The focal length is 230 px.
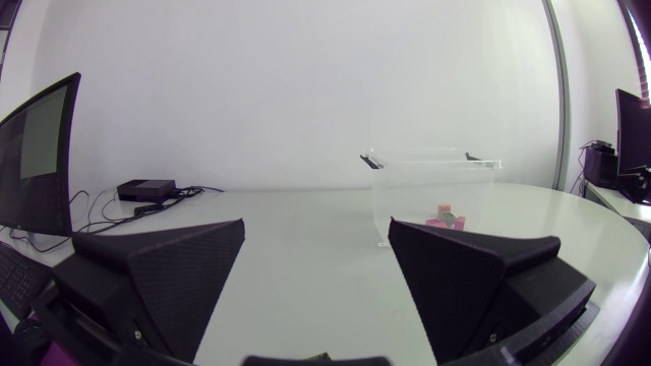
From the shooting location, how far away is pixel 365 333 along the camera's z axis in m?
0.222

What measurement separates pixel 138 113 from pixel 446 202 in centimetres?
109.1

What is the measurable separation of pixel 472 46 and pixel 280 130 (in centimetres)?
86.6

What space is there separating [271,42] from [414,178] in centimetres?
64.7

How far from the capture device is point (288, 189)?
31.89 inches

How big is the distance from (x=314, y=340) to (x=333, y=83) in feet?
2.342

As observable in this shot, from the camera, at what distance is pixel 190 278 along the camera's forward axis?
0.063 meters

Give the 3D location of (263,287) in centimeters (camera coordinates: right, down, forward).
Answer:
(-8.1, 18.9, 31.7)

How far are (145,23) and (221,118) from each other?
62.2cm

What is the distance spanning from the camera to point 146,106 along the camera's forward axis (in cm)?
73.6

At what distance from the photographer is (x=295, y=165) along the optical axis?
793 mm

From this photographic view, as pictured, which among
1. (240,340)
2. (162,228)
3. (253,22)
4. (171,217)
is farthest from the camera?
(253,22)

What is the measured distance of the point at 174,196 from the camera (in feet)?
2.286

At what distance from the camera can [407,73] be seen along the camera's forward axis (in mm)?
733

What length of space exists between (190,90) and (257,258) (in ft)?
2.182

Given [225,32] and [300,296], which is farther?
[225,32]

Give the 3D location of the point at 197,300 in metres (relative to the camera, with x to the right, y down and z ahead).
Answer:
(-0.043, 0.049, 0.065)

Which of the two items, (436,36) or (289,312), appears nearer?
(289,312)

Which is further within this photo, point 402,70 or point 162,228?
point 402,70

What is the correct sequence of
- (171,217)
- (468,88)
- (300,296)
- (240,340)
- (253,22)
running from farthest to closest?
(468,88) > (253,22) > (171,217) > (300,296) > (240,340)

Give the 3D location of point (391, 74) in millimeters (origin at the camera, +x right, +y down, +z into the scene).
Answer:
(263, -319, 734)

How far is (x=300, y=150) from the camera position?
783 mm

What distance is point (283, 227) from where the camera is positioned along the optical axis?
52.5 centimetres
